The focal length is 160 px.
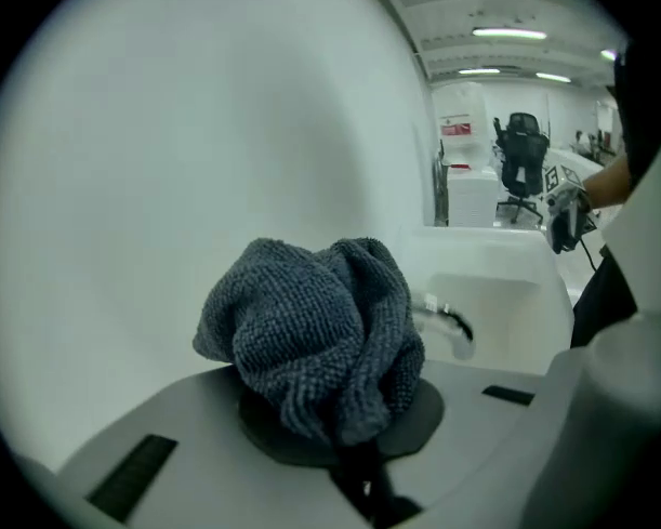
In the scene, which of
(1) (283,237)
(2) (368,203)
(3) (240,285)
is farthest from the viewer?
(2) (368,203)

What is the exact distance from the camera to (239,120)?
4.80 inches

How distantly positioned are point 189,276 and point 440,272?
555 millimetres

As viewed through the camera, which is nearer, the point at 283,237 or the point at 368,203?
the point at 283,237

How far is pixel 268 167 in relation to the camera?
0.529 ft

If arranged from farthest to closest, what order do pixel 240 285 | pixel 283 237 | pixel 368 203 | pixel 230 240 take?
pixel 368 203
pixel 283 237
pixel 230 240
pixel 240 285

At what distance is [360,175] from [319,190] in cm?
13.6

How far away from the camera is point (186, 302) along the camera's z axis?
11.6 centimetres

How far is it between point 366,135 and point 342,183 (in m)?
0.17

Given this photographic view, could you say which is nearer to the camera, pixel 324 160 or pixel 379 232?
pixel 324 160

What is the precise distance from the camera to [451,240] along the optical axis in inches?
18.92

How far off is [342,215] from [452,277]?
0.38m

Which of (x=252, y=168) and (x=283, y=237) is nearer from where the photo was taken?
(x=252, y=168)

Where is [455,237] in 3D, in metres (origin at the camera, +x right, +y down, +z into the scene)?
(0.435, -0.093, 0.480)

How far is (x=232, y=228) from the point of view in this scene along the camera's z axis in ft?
0.47

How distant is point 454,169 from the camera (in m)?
0.67

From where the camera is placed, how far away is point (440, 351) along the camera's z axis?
0.35 m

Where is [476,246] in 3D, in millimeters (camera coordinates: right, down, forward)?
(473, -58, 422)

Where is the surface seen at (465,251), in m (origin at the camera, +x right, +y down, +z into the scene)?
(0.432, -0.040, 0.432)

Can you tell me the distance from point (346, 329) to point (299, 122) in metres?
0.25

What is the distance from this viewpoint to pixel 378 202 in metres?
0.38

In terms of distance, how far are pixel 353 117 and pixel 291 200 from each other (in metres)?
0.25

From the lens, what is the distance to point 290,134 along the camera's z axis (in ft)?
0.56
